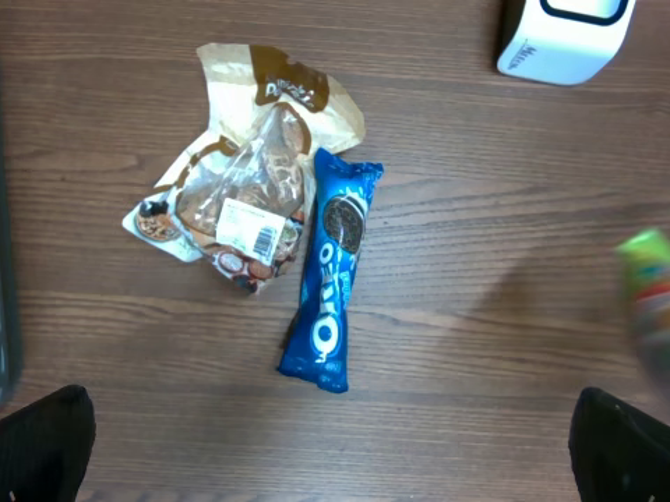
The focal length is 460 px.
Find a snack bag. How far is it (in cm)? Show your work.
Pixel: (226, 208)
Opposite edges: (197, 258), (295, 62)
Size in pixels = √((295 - 197)² + (258 - 62)²) = 219 px
Physical size ≈ 17.6 cm
Depth = focal length × physical size / size in pixels = 460 × 17.6 / 219 = 37.0 cm
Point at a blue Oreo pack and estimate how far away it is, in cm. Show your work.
Pixel: (316, 354)
Opposite edges: (312, 381), (350, 163)
Size in pixels = √((350 - 312)² + (381 - 163)²) = 221 px
Physical size ≈ 18.1 cm
Depth = focal length × physical size / size in pixels = 460 × 18.1 / 221 = 37.7 cm
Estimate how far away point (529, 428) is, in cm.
40.5
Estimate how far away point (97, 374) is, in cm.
38.4
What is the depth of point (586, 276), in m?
0.418
